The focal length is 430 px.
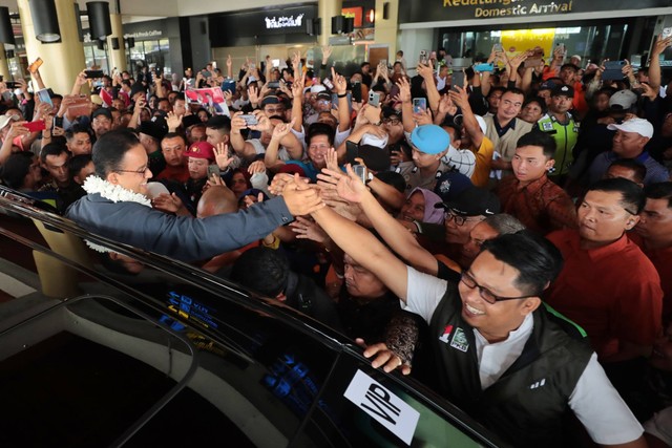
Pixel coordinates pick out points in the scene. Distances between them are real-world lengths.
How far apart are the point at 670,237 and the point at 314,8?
57.3 feet

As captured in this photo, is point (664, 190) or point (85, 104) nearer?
point (664, 190)

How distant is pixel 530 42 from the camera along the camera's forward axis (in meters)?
13.6

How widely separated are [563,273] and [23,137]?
17.7 feet

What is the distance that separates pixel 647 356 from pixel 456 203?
1.21 m

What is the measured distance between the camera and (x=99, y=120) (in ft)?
17.2

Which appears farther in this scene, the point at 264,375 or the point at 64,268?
the point at 64,268

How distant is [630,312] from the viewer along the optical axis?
6.54ft

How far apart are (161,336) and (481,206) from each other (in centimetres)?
199

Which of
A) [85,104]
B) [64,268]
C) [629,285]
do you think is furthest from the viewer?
[85,104]

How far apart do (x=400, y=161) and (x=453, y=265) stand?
2206 millimetres

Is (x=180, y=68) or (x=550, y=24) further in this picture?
(x=180, y=68)

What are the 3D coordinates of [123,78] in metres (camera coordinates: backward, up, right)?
(-12.45, 4.20, -6.12)

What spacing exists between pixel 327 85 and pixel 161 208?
18.7 feet

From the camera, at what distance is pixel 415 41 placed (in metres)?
15.2

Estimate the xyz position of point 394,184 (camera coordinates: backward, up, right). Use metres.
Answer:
(-3.16, 0.29, 0.43)

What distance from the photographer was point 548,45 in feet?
44.0

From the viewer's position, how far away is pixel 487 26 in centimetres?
1415

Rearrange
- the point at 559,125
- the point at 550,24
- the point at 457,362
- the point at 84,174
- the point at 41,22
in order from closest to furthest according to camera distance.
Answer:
the point at 457,362 < the point at 84,174 < the point at 559,125 < the point at 41,22 < the point at 550,24

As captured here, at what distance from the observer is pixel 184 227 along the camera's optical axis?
192cm

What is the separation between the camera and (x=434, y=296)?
177cm

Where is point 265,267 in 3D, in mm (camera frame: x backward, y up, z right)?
(-1862, -186, -305)

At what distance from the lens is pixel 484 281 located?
1.51m
